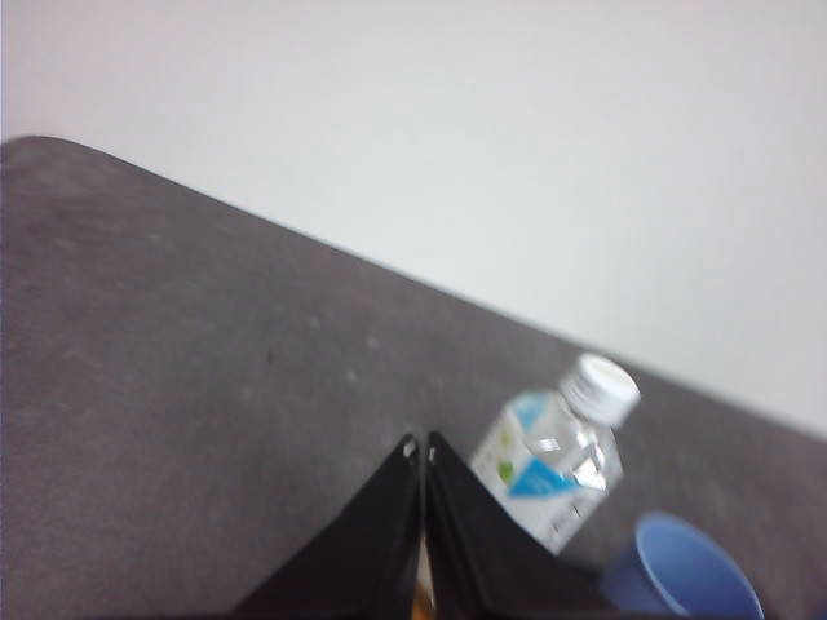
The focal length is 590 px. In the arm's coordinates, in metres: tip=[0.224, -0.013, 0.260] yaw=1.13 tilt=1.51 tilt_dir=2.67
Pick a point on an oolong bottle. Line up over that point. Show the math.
Oolong bottle: at (556, 455)
Spot straight below the gripper: below the picture
Offset right in the picture ≈ 0.093 m
Offset up in the picture ≈ 0.118 m
Picture right, in the arm's axes = (cos(yaw), sin(yaw)) = (cos(1.13), sin(1.13)) = (0.427, 0.904)
Picture up, in the arm's axes = (-sin(yaw), cos(yaw)) = (-0.904, 0.427)
Move = offset right * picture right + offset up * picture up = 0.093 * (0.427, 0.904) + 0.118 * (-0.904, 0.427) = (-0.067, 0.134) m
Target = tip + move = (0.224, -0.013) + (-0.067, 0.134) = (0.157, 0.121) m
Distance to move = sqrt((-0.067)^2 + 0.134^2) = 0.150 m
Lined up before moving (within 0.02 m)? 0.150 >= 0.02, so no
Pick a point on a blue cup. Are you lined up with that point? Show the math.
Blue cup: at (679, 568)
Spot straight below the gripper: below the picture
Offset right in the picture ≈ 0.239 m
Offset up in the picture ≈ 0.173 m
Picture right, in the arm's axes = (cos(yaw), sin(yaw)) = (cos(1.13), sin(1.13)) = (0.427, 0.904)
Picture up, in the arm's axes = (-sin(yaw), cos(yaw)) = (-0.904, 0.427)
Move = offset right * picture right + offset up * picture up = 0.239 * (0.427, 0.904) + 0.173 * (-0.904, 0.427) = (-0.054, 0.290) m
Target = tip + move = (0.224, -0.013) + (-0.054, 0.290) = (0.170, 0.277) m
Distance to move = sqrt((-0.054)^2 + 0.290^2) = 0.295 m
Lined up (within 0.02 m)? 0.295 >= 0.02, so no
